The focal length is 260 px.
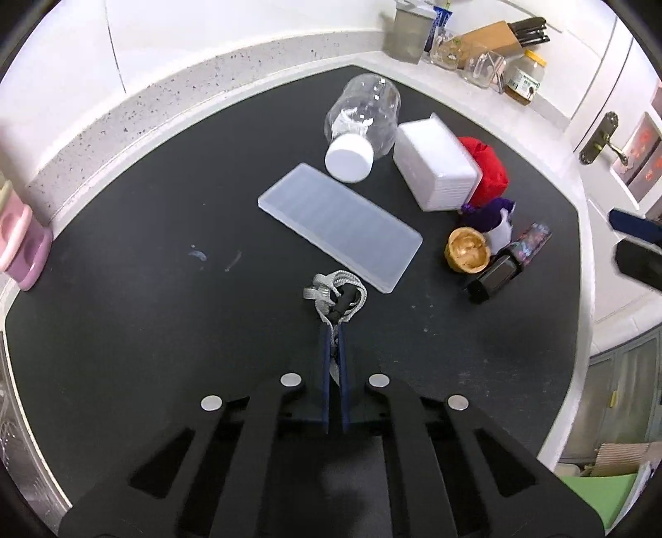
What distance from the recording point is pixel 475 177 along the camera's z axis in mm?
151

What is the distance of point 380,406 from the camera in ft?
0.23

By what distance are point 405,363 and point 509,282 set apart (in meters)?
0.11

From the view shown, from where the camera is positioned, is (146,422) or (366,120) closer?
(146,422)

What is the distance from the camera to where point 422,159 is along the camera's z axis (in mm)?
160

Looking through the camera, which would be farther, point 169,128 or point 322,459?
point 169,128

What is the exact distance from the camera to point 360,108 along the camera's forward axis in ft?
0.53

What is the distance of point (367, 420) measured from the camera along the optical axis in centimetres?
6.4

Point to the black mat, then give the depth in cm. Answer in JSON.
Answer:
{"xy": [123, 310], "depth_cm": 12.7}

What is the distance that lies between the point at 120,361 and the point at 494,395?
24.0cm

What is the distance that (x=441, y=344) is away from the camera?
13.9 centimetres

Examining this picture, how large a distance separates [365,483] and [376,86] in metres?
0.29

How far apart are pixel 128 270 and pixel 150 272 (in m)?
0.02

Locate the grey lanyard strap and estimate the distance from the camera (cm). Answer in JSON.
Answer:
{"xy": [337, 289], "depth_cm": 14.3}

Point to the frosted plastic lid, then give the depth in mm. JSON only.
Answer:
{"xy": [339, 226], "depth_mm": 161}

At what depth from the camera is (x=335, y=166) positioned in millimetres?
164

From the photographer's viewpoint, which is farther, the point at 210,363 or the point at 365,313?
the point at 365,313

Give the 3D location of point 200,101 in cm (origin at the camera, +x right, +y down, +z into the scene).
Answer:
(-16.6, -21.5, 24.4)

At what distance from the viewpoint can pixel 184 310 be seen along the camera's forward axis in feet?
0.44

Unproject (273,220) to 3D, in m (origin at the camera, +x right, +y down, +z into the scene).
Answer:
(-0.038, -0.032, 0.168)
